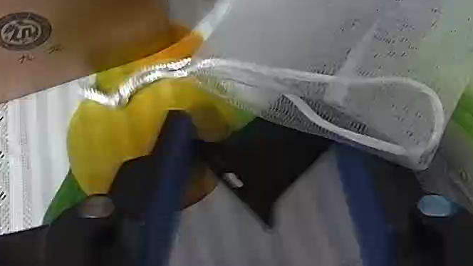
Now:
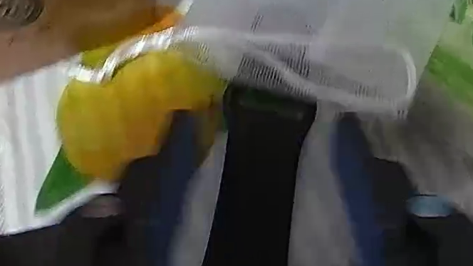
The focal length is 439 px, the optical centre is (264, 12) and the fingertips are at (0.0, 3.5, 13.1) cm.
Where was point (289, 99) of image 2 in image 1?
[308, 133]
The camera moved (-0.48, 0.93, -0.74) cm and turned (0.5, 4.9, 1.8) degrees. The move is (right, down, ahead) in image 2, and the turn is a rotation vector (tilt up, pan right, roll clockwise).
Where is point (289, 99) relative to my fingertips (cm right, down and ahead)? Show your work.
In image 1: (308, 133)
Lens distortion: small
Without the rotation = (308, 133) rotated by (-0.5, -4.9, -1.8) degrees = (274, 136)
Shift in y = 136 − 99 = 37 px
Pixels from centre = 136 − 12 = 124 px
Depth = (focal length × move down − pixels from centre × move ahead) / shift = (439 × 0.93 − 124 × (-0.74)) / 37 = (408.27 − (-91.76)) / 37 = 500.03 / 37 = 13.5 cm
Right of the camera = (x − centre x) × depth / focal length = (289 − 264) × 13.5 / 439 = 0.8 cm
Down from the camera = (y − centre y) × depth / focal length = (99 − 12) × 13.5 / 439 = 2.7 cm
Offset = (right, down, depth) − fingertips = (0.8, 2.7, 13.5) − (0.0, 3.5, 13.1) = (0.8, -0.8, 0.4) cm
Between the fingers? maybe
